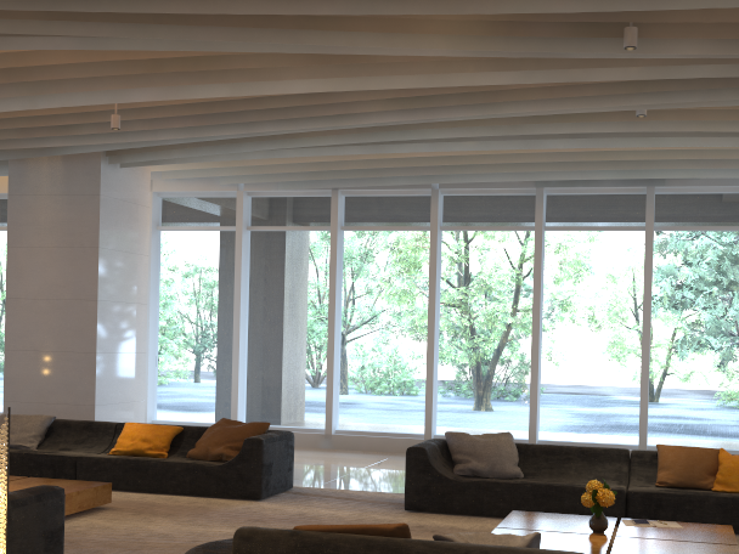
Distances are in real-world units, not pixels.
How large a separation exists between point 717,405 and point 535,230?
125 inches

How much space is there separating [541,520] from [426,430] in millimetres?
6417

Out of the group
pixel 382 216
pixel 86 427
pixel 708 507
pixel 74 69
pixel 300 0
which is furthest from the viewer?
pixel 382 216

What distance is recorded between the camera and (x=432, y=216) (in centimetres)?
1426

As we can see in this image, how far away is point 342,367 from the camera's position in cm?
1470

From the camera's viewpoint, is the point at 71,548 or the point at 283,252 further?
the point at 283,252

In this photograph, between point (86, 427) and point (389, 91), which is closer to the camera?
point (389, 91)

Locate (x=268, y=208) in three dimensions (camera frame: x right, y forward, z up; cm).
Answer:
(-141, 1514, 95)

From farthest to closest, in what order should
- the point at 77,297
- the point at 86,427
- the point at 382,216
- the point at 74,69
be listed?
1. the point at 382,216
2. the point at 77,297
3. the point at 86,427
4. the point at 74,69

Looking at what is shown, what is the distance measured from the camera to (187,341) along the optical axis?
50.4ft

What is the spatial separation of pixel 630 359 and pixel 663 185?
2213mm

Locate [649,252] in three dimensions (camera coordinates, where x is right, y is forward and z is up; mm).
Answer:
(3497, 13472, 307)

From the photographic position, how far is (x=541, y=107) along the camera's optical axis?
9314mm

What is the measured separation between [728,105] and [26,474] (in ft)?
23.6

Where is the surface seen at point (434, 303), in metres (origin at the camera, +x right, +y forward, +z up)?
(0.86, 14.18, -0.35)

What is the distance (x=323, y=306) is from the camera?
14.8 meters

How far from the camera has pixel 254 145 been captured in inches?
463

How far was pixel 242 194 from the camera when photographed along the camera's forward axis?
1501cm

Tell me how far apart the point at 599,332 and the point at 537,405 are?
1227 millimetres

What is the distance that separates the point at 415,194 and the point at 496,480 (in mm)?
6134

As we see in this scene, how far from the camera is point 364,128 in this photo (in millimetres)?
11001

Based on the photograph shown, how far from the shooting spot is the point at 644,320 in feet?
44.1

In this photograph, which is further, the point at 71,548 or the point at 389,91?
the point at 389,91
